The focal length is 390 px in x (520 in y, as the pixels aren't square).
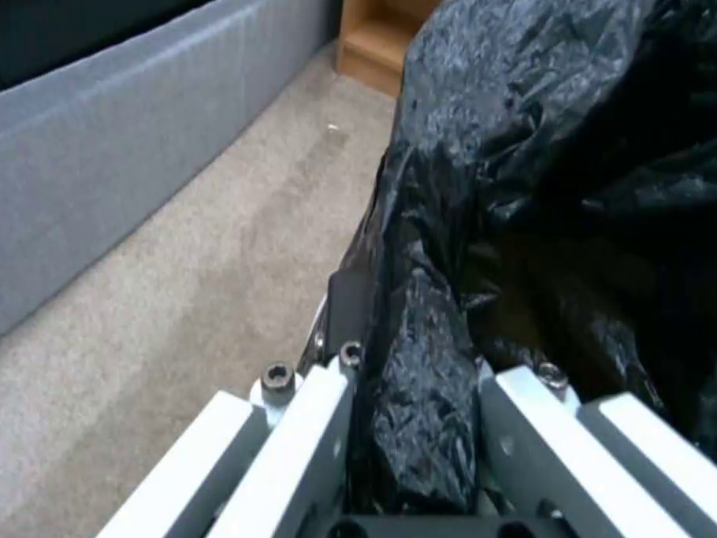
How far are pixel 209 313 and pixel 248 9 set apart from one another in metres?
0.402

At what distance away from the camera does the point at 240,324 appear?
49.9 cm

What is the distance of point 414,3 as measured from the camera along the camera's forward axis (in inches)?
41.76

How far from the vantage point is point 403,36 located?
3.257 ft

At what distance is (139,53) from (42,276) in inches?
9.24

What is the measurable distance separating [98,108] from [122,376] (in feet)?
0.775

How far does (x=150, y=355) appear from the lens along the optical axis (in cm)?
45.1

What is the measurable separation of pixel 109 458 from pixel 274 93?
0.598m

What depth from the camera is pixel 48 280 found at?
0.447 meters

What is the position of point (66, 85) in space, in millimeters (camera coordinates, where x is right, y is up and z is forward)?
(-320, 151, 408)

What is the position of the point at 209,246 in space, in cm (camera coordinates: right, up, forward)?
(-21.9, 2.4, 56.0)

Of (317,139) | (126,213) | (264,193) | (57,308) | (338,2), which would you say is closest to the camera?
(57,308)

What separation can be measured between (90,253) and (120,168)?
0.091 metres

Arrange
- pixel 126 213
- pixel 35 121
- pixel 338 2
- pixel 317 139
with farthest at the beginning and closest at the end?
pixel 338 2
pixel 317 139
pixel 126 213
pixel 35 121

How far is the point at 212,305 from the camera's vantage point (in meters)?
0.506

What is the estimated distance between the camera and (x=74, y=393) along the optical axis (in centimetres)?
41.0

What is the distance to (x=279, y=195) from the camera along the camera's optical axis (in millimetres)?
651

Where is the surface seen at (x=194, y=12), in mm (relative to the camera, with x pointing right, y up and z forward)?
(-243, 285, 556)

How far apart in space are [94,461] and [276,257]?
288 millimetres

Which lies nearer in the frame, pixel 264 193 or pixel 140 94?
pixel 140 94

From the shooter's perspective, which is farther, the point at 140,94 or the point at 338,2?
the point at 338,2

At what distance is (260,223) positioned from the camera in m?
0.606

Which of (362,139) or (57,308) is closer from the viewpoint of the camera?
(57,308)
